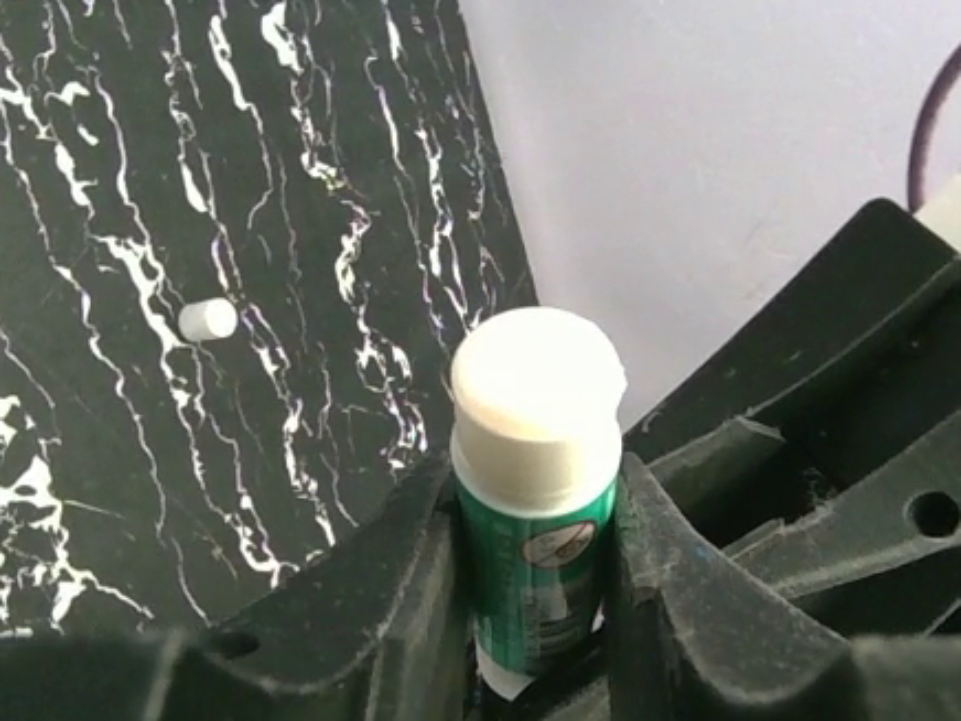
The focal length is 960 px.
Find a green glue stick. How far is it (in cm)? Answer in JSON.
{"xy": [538, 380], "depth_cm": 9.6}
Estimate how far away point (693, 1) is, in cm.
74.1
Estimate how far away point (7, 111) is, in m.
0.411
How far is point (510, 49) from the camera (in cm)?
81.0
